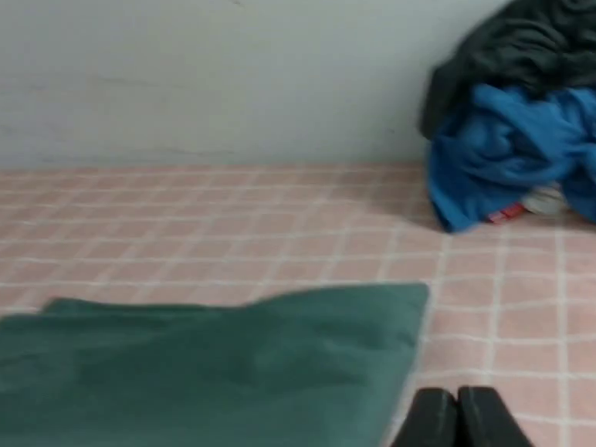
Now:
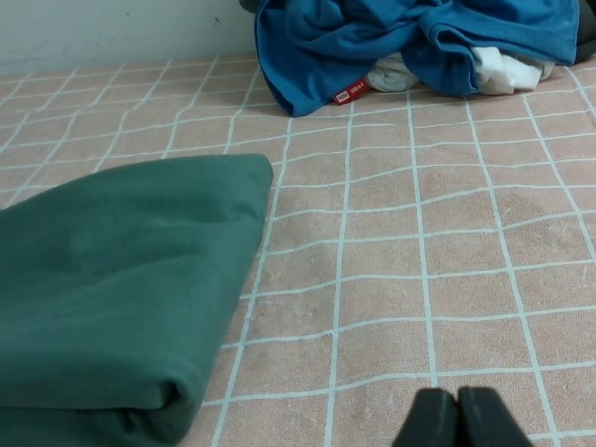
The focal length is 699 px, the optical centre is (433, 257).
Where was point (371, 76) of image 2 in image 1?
[526, 199]
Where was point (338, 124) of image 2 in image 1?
[491, 245]
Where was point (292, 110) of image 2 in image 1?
[449, 227]
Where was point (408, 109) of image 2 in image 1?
[559, 234]
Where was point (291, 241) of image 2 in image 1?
[440, 365]
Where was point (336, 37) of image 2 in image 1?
[502, 167]
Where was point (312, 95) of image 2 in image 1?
[469, 214]
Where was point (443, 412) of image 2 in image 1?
on the gripper
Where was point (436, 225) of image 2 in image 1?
[579, 365]
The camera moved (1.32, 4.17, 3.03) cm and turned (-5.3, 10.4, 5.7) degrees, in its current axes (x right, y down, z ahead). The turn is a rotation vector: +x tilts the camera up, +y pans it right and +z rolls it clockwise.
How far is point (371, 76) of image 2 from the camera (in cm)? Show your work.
Same point in image 1: (526, 199)
Lens distortion: small
Without the rotation = (526, 199) rotated by (5.3, -10.4, -5.7) degrees = (390, 131)
Parallax in y = 131 - 76 = 55 px
Pixels from centre = 131 - 257 = -126 px
Depth = (focal length * move down - pixels from centre * move ahead) / parallax = (699 * 4.17 - (-126) * 3.03) / 55 = (2914.83 - (-381.78)) / 55 = 3296.61 / 55 = 59.9 cm
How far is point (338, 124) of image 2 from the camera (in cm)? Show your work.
Same point in image 1: (491, 245)
Lens distortion: small
Without the rotation = (491, 245) rotated by (5.3, -10.4, -5.7) degrees = (359, 180)
Parallax in y = 180 - 124 = 56 px
Pixels from centre = 180 - 257 = -77 px
Depth = (focal length * move down - pixels from centre * move ahead) / parallax = (699 * 4.17 - (-77) * 3.03) / 56 = (2914.83 - (-233.31)) / 56 = 3148.14 / 56 = 56.2 cm
